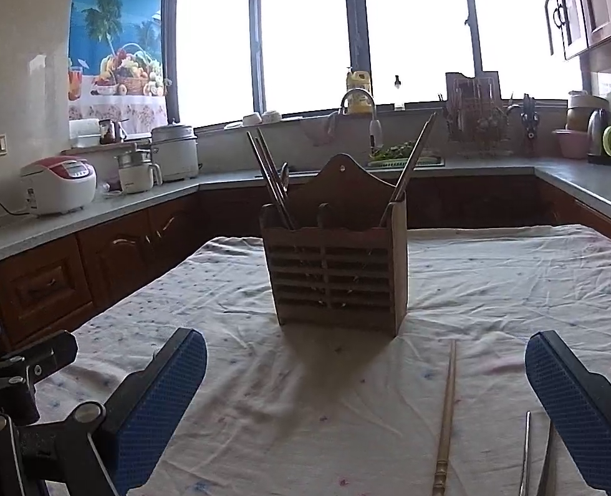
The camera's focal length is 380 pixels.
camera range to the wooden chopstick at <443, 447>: 226 millimeters
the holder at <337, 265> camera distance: 393 millimeters
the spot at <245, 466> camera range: 237 millimeters
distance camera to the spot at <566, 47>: 1233 millimeters
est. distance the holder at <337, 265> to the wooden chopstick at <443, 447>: 213 millimeters
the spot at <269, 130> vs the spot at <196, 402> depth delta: 1813 millimeters
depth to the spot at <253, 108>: 2287 millimeters
